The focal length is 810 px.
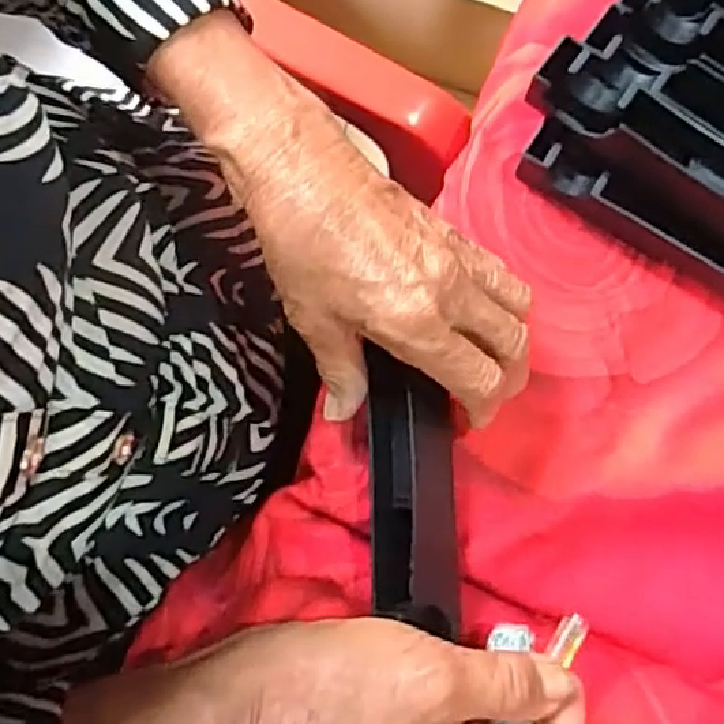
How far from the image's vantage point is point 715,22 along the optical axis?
32.7 cm

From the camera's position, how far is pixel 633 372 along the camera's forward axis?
0.37 metres

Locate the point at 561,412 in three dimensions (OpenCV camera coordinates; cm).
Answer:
(8.7, 2.0, 36.2)

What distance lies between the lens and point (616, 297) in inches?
14.42

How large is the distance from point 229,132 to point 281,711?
19.8 centimetres

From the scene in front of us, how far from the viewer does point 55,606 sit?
0.37 m

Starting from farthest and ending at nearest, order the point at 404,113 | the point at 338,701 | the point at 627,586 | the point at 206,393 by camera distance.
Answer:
1. the point at 404,113
2. the point at 206,393
3. the point at 627,586
4. the point at 338,701

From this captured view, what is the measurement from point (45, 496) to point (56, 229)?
10.3 cm

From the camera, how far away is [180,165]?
401 mm

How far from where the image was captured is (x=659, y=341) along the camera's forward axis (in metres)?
0.36

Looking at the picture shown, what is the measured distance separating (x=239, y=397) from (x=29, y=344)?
17.3cm

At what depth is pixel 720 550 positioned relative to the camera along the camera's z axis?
0.34 m

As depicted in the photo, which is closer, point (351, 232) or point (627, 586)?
point (351, 232)

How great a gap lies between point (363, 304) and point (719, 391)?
0.17 metres

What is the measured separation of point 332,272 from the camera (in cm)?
28.7

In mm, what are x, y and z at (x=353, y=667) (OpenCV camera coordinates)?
(-3, 100, 288)

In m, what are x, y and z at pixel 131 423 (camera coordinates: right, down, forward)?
(-0.088, 0.022, 0.319)

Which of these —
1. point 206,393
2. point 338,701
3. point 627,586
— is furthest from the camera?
point 206,393

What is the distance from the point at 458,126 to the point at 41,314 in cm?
25.4

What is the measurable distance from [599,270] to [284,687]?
0.22 m

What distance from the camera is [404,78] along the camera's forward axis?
0.42 metres

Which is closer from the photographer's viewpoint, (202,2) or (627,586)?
(202,2)
